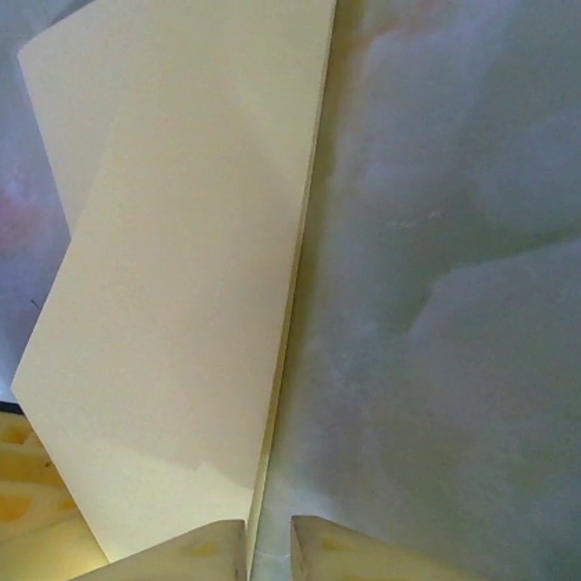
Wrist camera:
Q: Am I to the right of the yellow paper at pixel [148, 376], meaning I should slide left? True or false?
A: true
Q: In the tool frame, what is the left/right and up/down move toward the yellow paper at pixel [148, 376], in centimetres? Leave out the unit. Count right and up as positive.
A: [-2.3, 2.0]
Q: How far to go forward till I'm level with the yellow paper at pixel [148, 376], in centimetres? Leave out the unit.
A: 2.3
